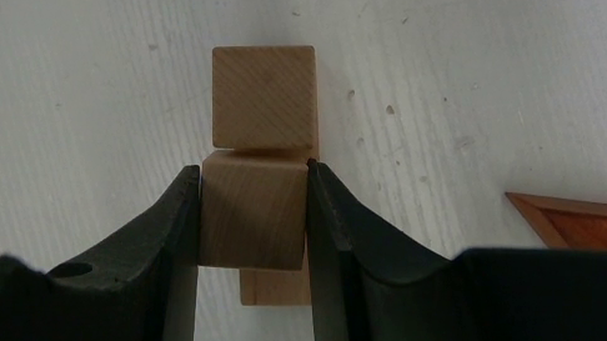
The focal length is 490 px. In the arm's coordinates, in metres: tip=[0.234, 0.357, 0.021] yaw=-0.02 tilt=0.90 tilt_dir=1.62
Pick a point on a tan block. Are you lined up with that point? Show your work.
Tan block: pixel (252, 221)
Going straight down, the gripper lands at: (257, 163)
Gap right in the picture: about -0.001 m
Gap up in the picture: about -0.016 m
Picture right, in the arm's axes = (cos(yaw), sin(yaw)) = (cos(-0.02), sin(-0.02)) = (1.000, -0.020)
Picture up, in the arm's axes = (-sin(yaw), cos(yaw)) = (0.020, 1.000)
Move = gap right * picture right + gap up * picture up = -0.001 * (1.000, -0.020) + (-0.016) * (0.020, 1.000) = (-0.001, -0.016) m
New position = tip + move = (0.234, 0.357) + (-0.001, -0.016) = (0.233, 0.341) m
Distance to move = sqrt((-0.001)^2 + (-0.016)^2) = 0.016 m
Lined up (within 0.02 m)? 0.016 < 0.02, so yes
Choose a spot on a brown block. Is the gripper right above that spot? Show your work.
Brown block: pixel (583, 221)
Going straight down, the gripper lands at: (257, 163)
Gap right in the picture: about 0.099 m
Gap up in the picture: about -0.019 m
Picture right, in the arm's axes = (cos(yaw), sin(yaw)) = (cos(-0.02), sin(-0.02)) = (1.000, -0.020)
Picture up, in the arm's axes = (-sin(yaw), cos(yaw)) = (0.020, 1.000)
Move = gap right * picture right + gap up * picture up = 0.099 * (1.000, -0.020) + (-0.019) * (0.020, 1.000) = (0.099, -0.021) m
New position = tip + move = (0.234, 0.357) + (0.099, -0.021) = (0.333, 0.336) m
Distance to move = sqrt(0.099^2 + (-0.021)^2) = 0.101 m
Lined up (within 0.02 m)? 0.101 >= 0.02, so no
